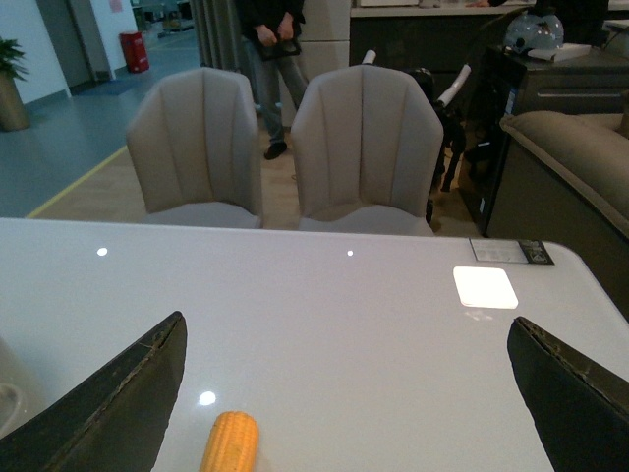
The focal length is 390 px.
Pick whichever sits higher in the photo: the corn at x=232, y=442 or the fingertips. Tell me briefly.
The fingertips are higher in the photo.
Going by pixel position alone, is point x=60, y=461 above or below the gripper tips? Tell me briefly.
Point x=60, y=461 appears below the gripper tips in the picture.
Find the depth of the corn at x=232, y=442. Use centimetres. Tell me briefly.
Close to 37.4 cm.
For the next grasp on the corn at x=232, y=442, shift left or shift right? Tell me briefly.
Left.
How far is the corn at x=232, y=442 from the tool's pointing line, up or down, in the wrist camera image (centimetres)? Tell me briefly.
Estimate: 28.6 cm down.
